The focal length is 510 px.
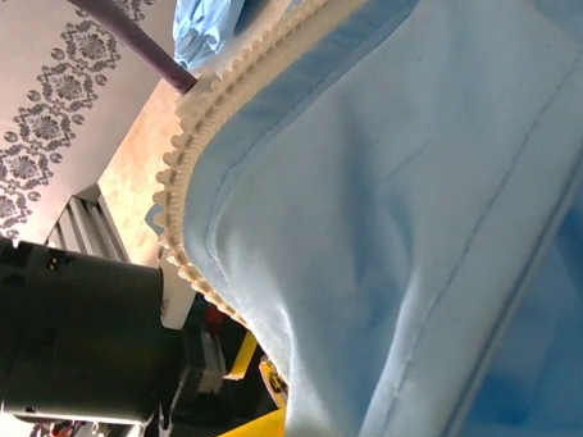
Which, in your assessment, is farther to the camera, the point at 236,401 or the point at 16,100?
the point at 16,100

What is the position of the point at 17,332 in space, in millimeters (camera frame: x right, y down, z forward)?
(-86, 36, 161)

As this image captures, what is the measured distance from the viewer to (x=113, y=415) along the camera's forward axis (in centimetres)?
17.0

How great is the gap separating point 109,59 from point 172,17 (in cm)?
9.8

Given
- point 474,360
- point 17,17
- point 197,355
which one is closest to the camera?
point 474,360

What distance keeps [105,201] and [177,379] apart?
46.4cm

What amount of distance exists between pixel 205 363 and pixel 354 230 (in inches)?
4.03

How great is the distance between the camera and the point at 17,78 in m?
0.625

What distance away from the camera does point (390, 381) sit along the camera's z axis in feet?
0.201

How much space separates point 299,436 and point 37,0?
2.214 ft

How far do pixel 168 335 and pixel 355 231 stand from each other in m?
0.117

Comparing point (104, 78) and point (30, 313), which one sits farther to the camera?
point (104, 78)

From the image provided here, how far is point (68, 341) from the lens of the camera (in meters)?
0.164

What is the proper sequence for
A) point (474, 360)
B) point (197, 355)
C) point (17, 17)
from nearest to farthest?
point (474, 360)
point (197, 355)
point (17, 17)

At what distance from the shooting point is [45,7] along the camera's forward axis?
61.1 cm

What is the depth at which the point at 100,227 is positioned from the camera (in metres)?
0.630

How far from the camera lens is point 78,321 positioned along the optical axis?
166 millimetres

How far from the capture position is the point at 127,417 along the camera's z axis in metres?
0.171

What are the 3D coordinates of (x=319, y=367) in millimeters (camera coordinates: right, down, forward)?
(4, 21, 69)

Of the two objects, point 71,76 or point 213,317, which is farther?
point 71,76

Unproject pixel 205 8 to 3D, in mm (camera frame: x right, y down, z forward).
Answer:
(-80, -197, 485)

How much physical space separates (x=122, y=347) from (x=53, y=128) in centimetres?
57.5

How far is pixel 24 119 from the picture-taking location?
2.116ft
